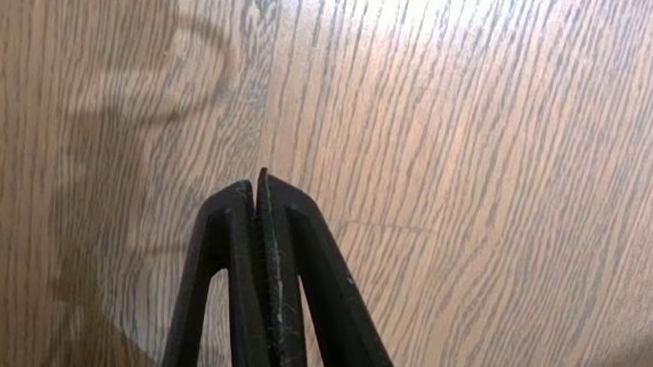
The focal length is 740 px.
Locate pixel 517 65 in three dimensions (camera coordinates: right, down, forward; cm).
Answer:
(11.1, -7.1, 47.7)

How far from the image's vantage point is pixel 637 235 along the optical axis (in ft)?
1.75

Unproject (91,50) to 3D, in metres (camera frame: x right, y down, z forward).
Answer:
(-0.143, -0.081, 0.433)

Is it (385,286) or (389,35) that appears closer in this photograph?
(389,35)

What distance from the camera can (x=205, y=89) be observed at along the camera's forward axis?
452 mm

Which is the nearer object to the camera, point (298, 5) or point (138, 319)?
point (298, 5)

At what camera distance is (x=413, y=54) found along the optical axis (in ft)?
1.52

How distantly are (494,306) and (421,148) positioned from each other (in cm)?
13.1

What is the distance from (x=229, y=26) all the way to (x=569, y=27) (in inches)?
7.96

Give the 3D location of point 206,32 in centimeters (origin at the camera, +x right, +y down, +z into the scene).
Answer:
(-7.3, -9.0, 44.0)

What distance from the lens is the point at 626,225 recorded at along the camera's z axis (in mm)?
530

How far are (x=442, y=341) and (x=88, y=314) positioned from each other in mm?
253

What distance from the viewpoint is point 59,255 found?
475 millimetres

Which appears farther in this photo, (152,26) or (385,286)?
(385,286)

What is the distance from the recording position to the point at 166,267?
0.49 metres

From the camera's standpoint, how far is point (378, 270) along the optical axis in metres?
0.51

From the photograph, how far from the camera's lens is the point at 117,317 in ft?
1.63

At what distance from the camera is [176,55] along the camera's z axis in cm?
44.2

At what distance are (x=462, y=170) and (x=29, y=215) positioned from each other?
28.4 cm

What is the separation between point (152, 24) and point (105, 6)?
29 millimetres

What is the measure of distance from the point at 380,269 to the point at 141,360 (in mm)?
181
